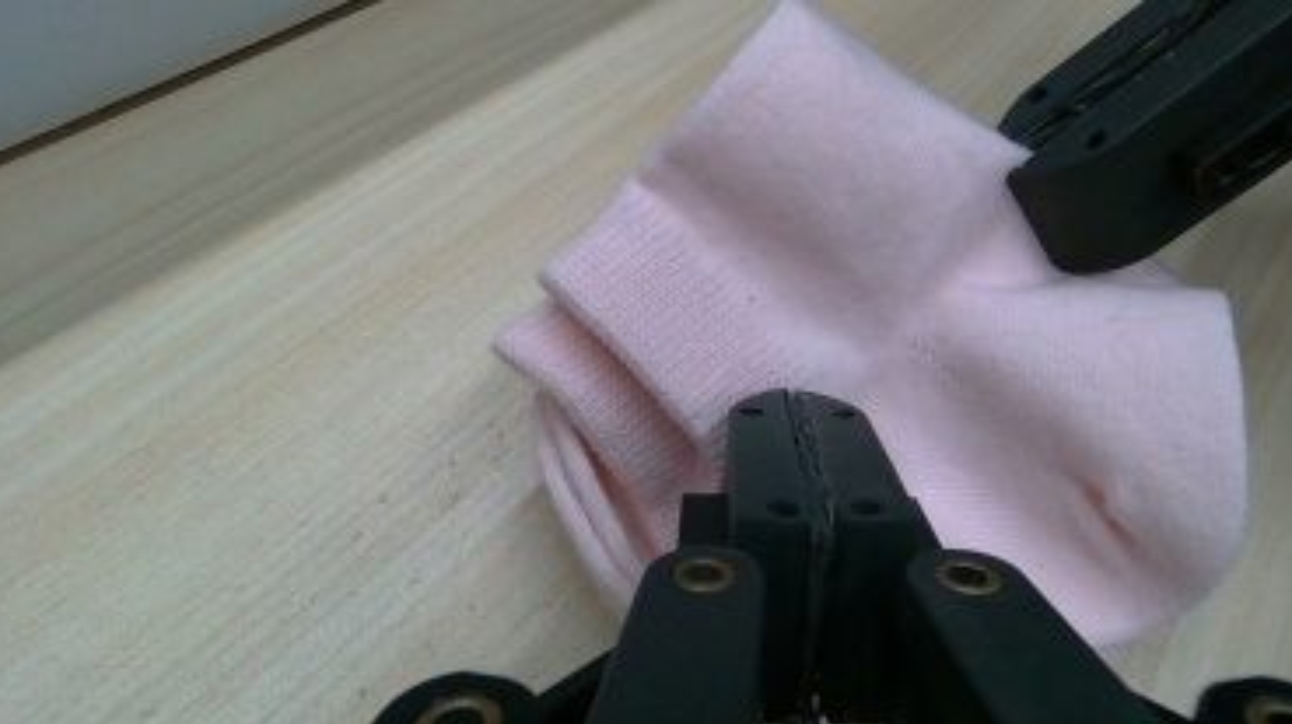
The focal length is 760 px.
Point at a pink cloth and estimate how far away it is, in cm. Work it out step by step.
Position in the image: (810, 257)
Edges: (601, 217), (1155, 622)
Size in the image = √((1155 − 601)² + (622 − 217)²) = 686 px
Physical size ≈ 8.8 cm
Distance = focal length × physical size ÷ size in the image = 760 × 8.8 ÷ 686 = 9.7 cm
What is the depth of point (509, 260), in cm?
14.5
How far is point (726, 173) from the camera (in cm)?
9.6
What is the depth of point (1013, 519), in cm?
10.0
